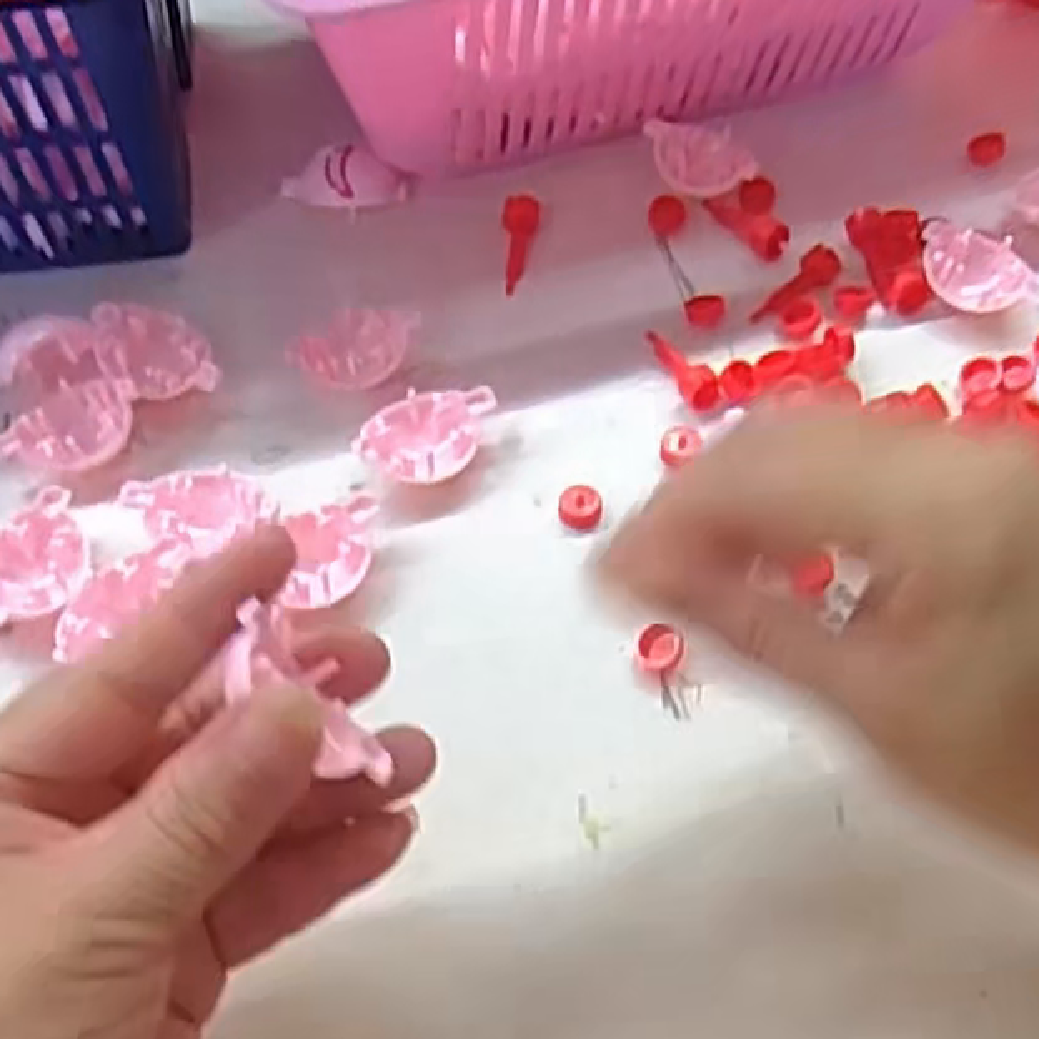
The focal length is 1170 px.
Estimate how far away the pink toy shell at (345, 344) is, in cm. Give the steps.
Opposite edges: (287, 349), (409, 349)
True size ≈ 3.7 cm
Apparent size = 409 - 287 = 122 px
Depth = focal length × true size / apparent size = 1170 × 3.7 / 122 = 35.5 cm
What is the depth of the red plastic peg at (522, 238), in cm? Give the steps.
Opposite edges: (513, 194), (513, 294)
True size ≈ 3.3 cm
Apparent size = 294 - 194 = 100 px
Depth = focal length × true size / apparent size = 1170 × 3.3 / 100 = 38.6 cm
